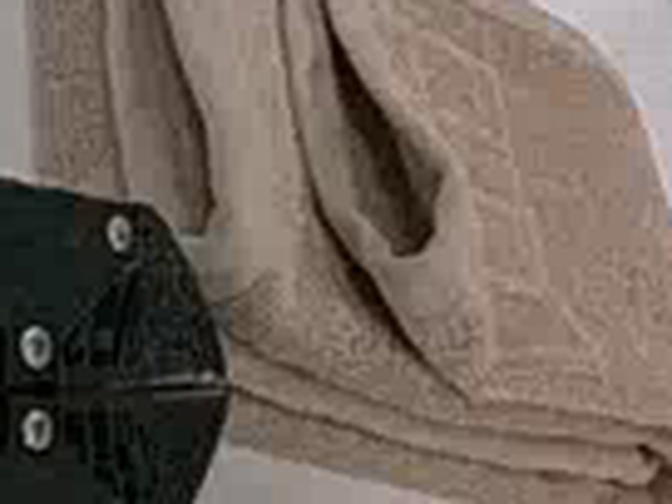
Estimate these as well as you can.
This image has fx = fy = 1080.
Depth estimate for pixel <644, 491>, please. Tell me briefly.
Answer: Depth: 30.5 centimeters.
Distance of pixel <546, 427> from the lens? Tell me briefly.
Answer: Roughly 26.1 centimeters.
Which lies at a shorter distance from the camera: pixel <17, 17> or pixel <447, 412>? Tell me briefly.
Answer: Looks like pixel <447, 412>.
